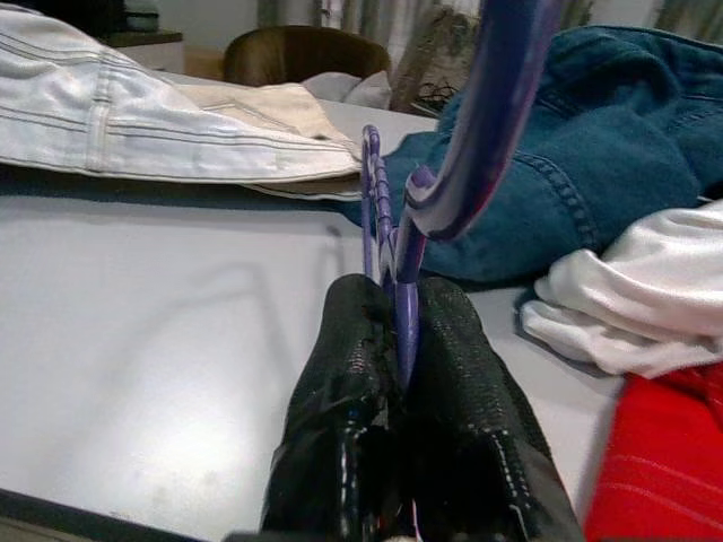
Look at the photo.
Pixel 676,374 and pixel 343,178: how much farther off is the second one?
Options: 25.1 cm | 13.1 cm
13.1 cm

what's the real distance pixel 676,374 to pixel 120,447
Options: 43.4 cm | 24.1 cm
24.1 cm

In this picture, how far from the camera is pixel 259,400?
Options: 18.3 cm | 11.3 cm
18.3 cm

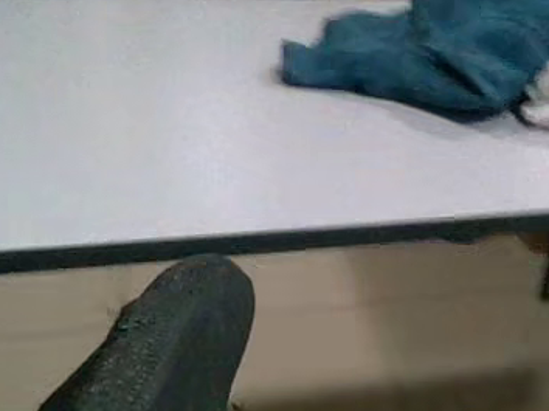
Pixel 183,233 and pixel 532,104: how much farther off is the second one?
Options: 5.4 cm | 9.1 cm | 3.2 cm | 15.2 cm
15.2 cm

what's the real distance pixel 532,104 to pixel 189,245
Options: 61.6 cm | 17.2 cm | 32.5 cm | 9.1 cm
32.5 cm

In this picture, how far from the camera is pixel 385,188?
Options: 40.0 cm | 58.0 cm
40.0 cm

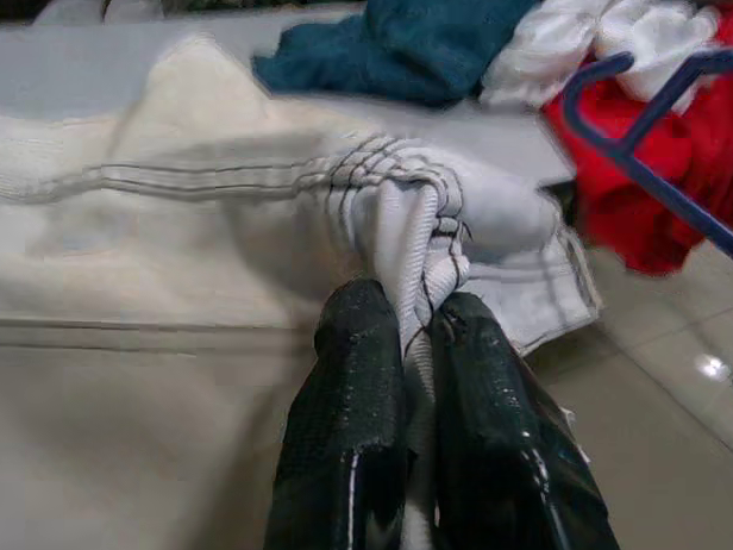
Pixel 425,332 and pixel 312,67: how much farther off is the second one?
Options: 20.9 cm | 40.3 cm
40.3 cm

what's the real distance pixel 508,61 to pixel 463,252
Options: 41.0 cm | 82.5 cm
41.0 cm

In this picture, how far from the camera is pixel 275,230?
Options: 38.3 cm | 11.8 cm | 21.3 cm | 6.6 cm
11.8 cm

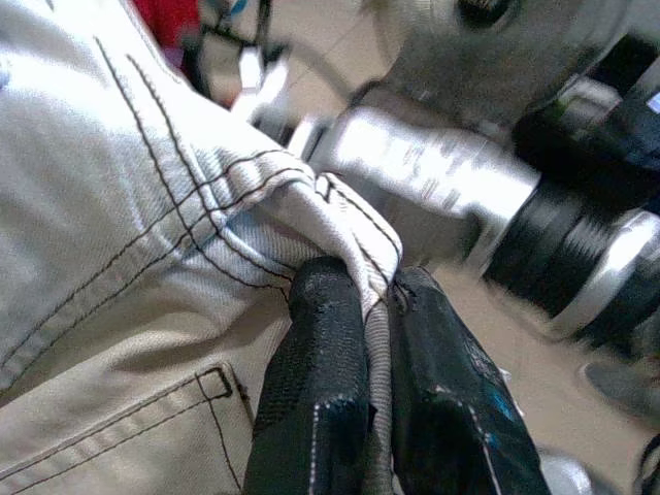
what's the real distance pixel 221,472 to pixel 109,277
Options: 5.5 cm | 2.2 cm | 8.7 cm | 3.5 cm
5.5 cm

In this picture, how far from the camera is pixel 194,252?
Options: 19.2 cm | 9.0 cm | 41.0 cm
9.0 cm

